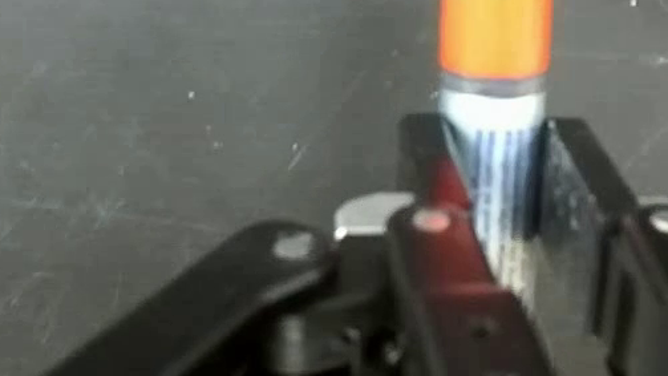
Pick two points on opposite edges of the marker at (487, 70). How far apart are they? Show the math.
Real span ≈ 1.8 cm
Edge pixels: (441, 68), (545, 74)
Span in pixels = √((545 - 441)² + (74 - 68)²) = 104 px
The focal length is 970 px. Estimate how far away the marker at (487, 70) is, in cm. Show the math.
Distance from the camera = focal length × real span / span in pixels = 970 × 1.8 / 104 = 16.8 cm
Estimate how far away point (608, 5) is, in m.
0.24
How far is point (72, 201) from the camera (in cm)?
24.8
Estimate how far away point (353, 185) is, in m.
0.25
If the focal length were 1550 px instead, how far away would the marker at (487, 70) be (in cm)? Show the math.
Distance from the camera = focal length × real span / span in pixels = 1550 × 1.8 / 104 = 26.8 cm
